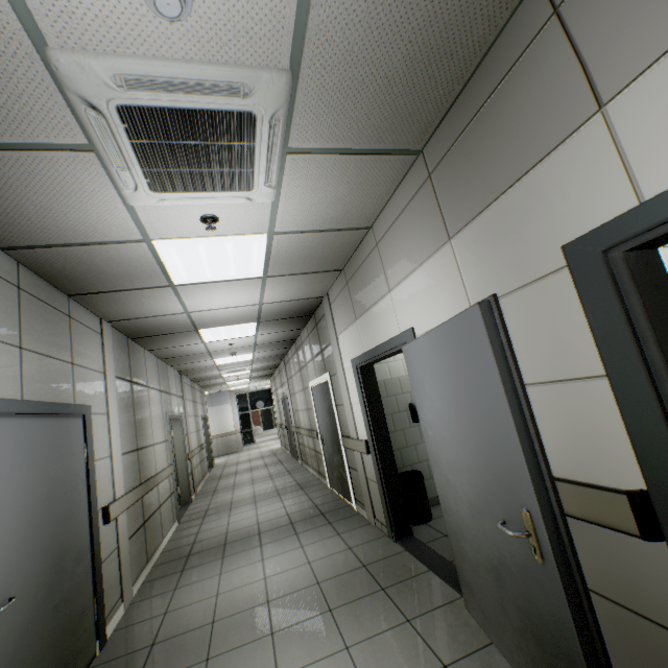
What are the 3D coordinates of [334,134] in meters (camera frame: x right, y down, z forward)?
(0.00, -1.21, 2.03)

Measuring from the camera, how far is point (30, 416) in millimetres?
2498

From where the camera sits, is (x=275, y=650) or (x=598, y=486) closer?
(x=598, y=486)

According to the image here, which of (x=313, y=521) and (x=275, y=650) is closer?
(x=275, y=650)

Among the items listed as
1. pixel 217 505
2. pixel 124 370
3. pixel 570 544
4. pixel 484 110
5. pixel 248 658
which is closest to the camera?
pixel 570 544

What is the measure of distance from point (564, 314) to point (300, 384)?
7.43 metres

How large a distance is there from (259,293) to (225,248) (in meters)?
1.37

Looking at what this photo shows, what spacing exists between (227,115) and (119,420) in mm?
4112

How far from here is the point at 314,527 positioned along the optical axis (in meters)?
4.84

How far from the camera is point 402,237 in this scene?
279 centimetres

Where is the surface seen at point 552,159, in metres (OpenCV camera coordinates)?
(0.97, -0.78, 1.49)

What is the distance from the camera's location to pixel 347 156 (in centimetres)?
224

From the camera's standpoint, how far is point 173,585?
3961 mm

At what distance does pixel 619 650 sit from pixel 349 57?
9.90 ft

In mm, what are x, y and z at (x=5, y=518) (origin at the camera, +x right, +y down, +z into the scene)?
(-2065, 1159, 2102)

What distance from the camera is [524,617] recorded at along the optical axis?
1.71m

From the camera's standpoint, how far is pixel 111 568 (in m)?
3.46

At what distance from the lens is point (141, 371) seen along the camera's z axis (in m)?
5.64

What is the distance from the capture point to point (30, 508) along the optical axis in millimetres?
2346

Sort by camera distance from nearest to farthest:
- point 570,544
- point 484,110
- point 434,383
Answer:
1. point 570,544
2. point 484,110
3. point 434,383

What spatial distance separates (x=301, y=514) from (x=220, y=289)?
12.9ft

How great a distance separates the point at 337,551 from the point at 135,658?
2058mm

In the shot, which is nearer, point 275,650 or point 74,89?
point 74,89
